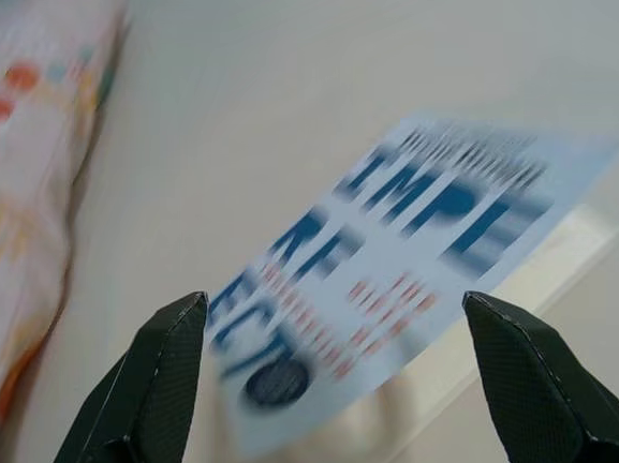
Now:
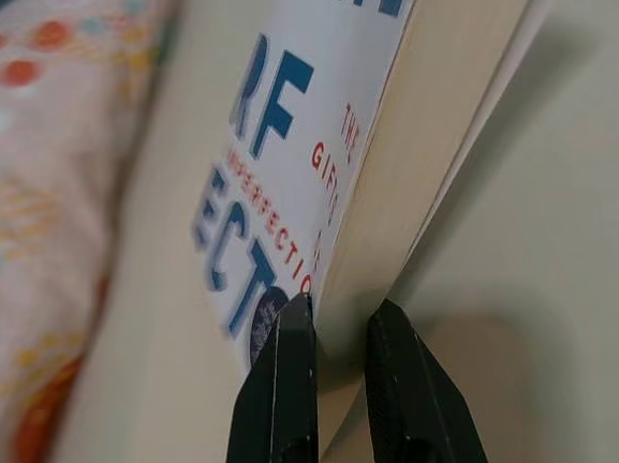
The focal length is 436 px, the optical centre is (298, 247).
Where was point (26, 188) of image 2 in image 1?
[7, 206]
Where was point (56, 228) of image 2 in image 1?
[29, 239]
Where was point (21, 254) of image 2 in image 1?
[5, 259]
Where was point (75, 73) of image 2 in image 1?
[41, 111]
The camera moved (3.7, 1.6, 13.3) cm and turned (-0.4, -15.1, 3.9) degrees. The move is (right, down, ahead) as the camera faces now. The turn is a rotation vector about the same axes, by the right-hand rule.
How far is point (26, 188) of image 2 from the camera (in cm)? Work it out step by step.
In image 1: (7, 206)
Lens distortion: small
Corrected for the turn = (7, 206) rotated by (0.4, 15.1, -3.9) degrees = (149, 222)
Disparity in x = 149 - 26 = 123 px
Pixels from centre = 149 - 298 = -149 px
Depth = (focal length × move right - pixels from centre × move ahead) / disparity = (436 × 3.7 - (-149) × 13.3) / 123 = (1613.2 - (-1981.7)) / 123 = 3594.9 / 123 = 29.2 cm
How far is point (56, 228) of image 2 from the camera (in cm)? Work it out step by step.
In image 1: (29, 239)
Lens distortion: small
Corrected for the turn = (29, 239) rotated by (0.4, 15.1, -3.9) degrees = (168, 250)
Disparity in x = 168 - 56 = 112 px
Pixels from centre = 168 - 298 = -130 px
Depth = (focal length × move right - pixels from centre × move ahead) / disparity = (436 × 3.7 - (-130) × 13.3) / 112 = (1613.2 - (-1729)) / 112 = 3342.2 / 112 = 29.8 cm
